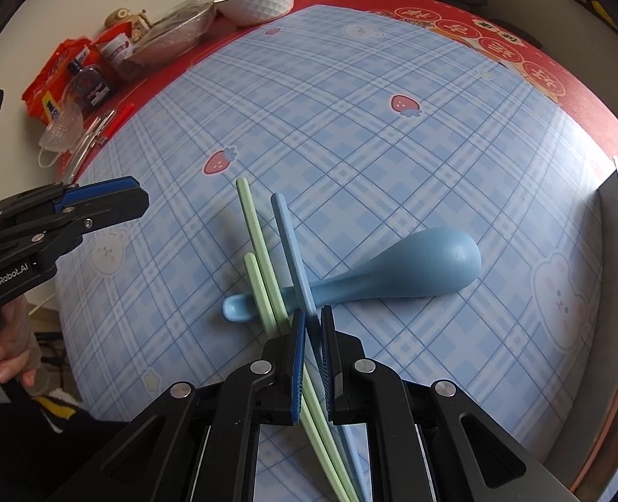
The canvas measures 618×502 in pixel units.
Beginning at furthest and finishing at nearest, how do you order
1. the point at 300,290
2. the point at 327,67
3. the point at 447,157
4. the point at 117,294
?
the point at 327,67 > the point at 117,294 > the point at 447,157 > the point at 300,290

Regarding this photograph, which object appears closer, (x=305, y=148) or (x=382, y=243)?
(x=382, y=243)

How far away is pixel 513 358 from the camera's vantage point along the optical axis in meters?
0.102

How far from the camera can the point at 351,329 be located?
0.130 meters

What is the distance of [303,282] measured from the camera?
0.129 meters

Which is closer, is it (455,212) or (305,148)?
(455,212)

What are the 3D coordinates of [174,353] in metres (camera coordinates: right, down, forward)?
(-0.090, 0.068, 0.145)

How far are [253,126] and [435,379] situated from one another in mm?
226

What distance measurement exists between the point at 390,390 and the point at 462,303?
0.276ft

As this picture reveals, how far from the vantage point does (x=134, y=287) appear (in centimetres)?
17.0

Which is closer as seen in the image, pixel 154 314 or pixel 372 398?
pixel 372 398

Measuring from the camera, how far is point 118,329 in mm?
162

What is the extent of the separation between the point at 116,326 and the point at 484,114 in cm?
35.8

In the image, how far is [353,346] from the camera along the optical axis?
92mm

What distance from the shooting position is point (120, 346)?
0.512 ft

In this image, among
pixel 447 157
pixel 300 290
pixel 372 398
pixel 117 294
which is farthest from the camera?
pixel 117 294

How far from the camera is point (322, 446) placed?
4.05 inches

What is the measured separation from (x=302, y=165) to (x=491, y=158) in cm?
14.1

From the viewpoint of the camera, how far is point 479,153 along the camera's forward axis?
148 mm

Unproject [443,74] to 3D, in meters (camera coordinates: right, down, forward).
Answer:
(0.131, -0.175, 0.182)

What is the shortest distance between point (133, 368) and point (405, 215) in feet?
0.724

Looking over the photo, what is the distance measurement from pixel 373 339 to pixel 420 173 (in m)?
0.107

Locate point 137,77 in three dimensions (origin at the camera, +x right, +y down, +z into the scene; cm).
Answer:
(-36.4, -37.3, 35.9)
